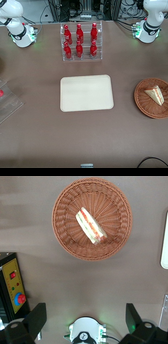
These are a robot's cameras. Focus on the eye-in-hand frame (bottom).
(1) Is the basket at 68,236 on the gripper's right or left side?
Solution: Left!
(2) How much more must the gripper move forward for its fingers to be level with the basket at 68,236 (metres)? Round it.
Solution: Roughly 0.42 m.
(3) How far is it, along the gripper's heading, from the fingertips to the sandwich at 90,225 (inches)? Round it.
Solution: Roughly 13 in ahead of the tips.
